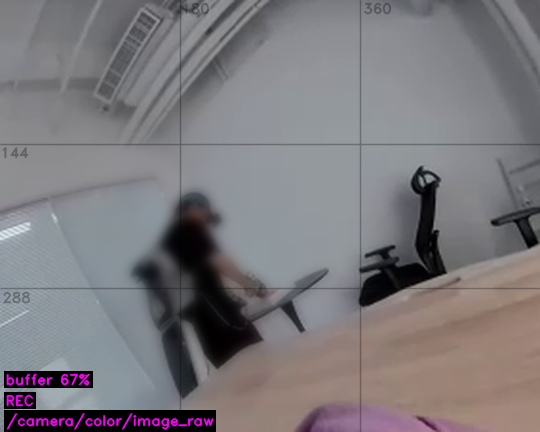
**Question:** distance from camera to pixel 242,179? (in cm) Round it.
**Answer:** about 272cm

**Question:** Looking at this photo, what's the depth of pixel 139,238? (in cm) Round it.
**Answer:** about 257cm

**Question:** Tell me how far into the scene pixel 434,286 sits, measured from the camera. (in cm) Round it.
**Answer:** about 47cm

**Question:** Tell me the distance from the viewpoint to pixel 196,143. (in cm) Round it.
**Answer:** about 299cm

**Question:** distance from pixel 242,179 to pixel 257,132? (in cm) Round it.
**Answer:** about 44cm

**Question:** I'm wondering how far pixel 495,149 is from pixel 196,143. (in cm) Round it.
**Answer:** about 257cm

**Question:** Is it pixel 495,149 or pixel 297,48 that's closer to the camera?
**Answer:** pixel 495,149

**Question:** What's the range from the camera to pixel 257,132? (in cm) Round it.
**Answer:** about 257cm

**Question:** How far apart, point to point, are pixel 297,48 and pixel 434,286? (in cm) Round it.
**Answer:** about 233cm

